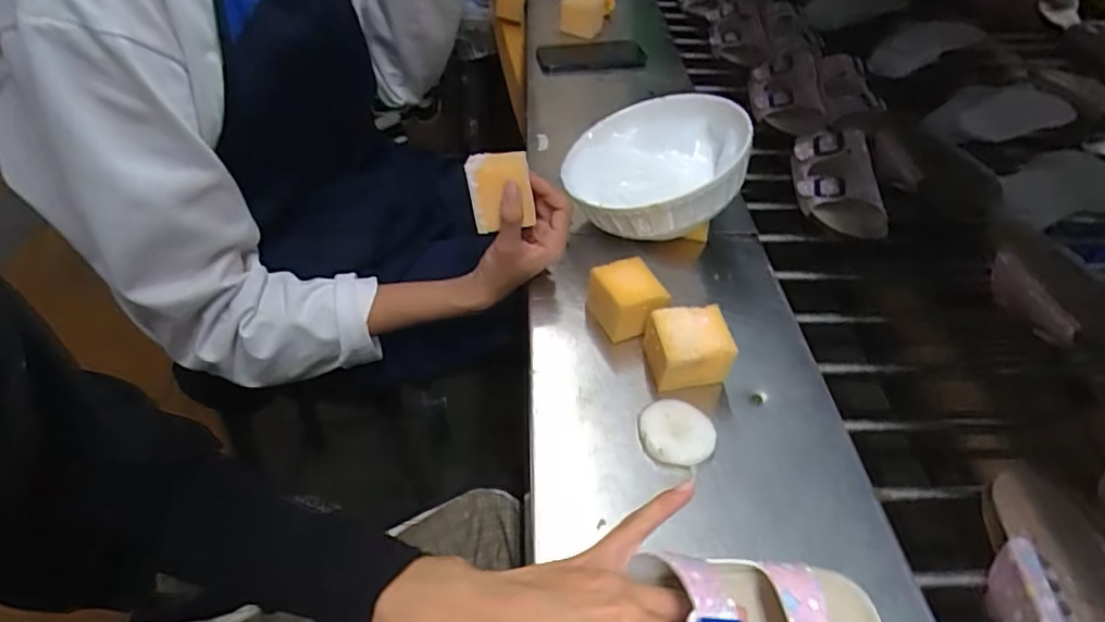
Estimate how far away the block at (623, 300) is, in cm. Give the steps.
Edge pixels: (592, 268), (642, 333)
Actual size ≈ 7.0 cm
Size in the image = √((642 - 592)² + (333 - 268)²) = 82 px
Focal length ≈ 610 px
Depth = focal length · actual size / size in the image = 610 · 7.0 / 82 = 52.1 cm
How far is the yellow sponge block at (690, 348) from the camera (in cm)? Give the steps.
Edge pixels: (642, 347), (737, 347)
Actual size ≈ 7.4 cm
Size in the image = 737 - 642 = 95 px
Depth = focal length · actual size / size in the image = 610 · 7.4 / 95 = 47.5 cm
